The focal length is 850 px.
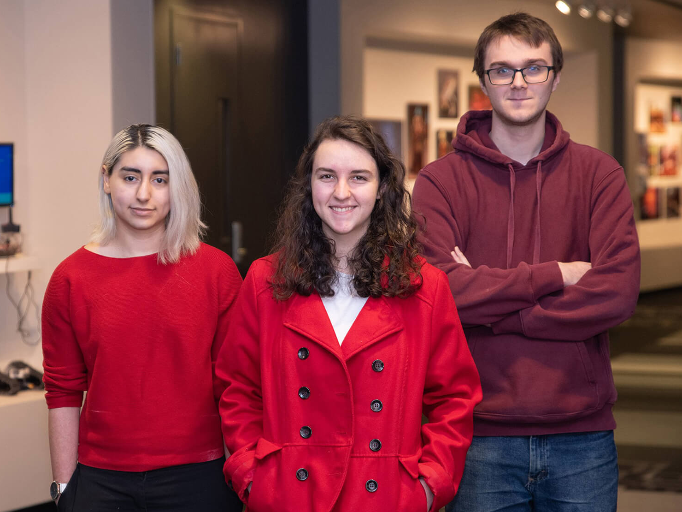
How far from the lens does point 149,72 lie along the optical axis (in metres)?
4.34

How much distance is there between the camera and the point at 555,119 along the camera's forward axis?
223 centimetres

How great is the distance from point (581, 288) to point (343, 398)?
0.66 m

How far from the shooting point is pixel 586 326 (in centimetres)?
204

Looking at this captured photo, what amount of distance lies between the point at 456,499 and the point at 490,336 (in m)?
0.41

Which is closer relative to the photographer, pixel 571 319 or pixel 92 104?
pixel 571 319

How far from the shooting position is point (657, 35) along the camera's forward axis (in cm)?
1101

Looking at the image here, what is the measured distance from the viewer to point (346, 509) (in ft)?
5.78

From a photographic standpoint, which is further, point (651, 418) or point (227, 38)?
point (651, 418)

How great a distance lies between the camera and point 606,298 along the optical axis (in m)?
2.03

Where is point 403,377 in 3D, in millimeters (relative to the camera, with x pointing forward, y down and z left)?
(1808, 256, -132)

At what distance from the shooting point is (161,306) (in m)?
2.08

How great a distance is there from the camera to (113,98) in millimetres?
4120

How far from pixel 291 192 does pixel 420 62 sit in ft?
22.3

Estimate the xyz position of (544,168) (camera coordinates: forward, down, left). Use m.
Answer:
(2.16, -0.22, -0.51)

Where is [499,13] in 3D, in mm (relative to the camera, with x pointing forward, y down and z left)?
(8431, -2379, -1555)

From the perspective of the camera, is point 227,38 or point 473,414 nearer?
point 473,414

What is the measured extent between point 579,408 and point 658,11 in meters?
9.22

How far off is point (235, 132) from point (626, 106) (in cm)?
696

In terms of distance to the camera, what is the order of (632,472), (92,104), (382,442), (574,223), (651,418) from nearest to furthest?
(382,442) < (574,223) < (92,104) < (632,472) < (651,418)

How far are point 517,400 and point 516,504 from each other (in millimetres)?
261

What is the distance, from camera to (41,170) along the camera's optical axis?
14.6ft

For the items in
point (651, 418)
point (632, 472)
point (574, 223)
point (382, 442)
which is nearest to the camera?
point (382, 442)
